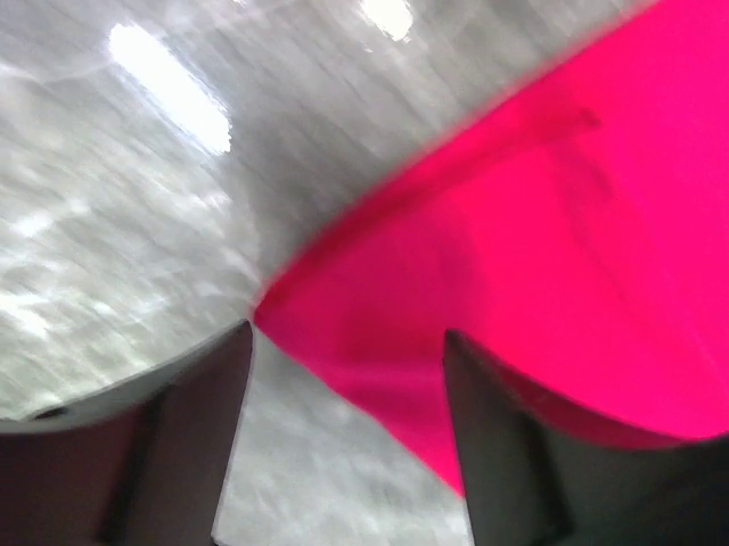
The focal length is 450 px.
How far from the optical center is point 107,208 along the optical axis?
5.76 inches

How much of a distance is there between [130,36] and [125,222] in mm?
57

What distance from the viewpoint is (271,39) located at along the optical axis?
128 millimetres

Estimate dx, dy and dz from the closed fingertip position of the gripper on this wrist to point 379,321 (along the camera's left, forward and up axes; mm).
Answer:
(-12, 20, 0)

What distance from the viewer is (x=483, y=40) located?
13.1cm

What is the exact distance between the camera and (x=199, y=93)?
0.436ft

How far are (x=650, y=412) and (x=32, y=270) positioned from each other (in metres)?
0.26

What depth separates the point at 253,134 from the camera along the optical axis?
0.456ft

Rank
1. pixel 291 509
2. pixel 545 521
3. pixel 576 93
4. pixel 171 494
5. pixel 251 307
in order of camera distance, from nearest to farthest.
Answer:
pixel 545 521, pixel 171 494, pixel 576 93, pixel 251 307, pixel 291 509

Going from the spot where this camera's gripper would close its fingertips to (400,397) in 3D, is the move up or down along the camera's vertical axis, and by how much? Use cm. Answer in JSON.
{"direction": "down", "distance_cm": 3.3}

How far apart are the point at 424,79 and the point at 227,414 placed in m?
0.11

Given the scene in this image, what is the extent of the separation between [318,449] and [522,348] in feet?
0.33

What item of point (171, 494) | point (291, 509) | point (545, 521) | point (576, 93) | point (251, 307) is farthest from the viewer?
point (291, 509)

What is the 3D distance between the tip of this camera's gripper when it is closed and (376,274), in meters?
0.03

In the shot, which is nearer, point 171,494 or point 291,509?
point 171,494

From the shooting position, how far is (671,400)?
19.8 cm

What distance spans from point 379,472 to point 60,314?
0.15 meters

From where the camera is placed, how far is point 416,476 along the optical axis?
0.21 m

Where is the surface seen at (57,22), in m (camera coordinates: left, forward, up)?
(0.085, 0.123, 0.071)

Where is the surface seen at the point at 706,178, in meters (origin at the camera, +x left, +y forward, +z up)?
(-0.120, 0.153, 0.034)

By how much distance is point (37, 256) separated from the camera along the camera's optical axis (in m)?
0.15

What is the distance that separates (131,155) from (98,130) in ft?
0.04

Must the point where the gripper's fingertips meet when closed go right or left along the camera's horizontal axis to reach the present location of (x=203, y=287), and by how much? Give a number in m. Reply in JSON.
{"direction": "left", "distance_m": 0.052}

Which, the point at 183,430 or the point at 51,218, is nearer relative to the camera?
the point at 183,430

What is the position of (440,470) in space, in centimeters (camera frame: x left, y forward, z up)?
(-3.5, 20.2, -8.9)

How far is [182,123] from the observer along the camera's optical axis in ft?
0.45

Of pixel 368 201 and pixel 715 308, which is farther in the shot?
pixel 715 308
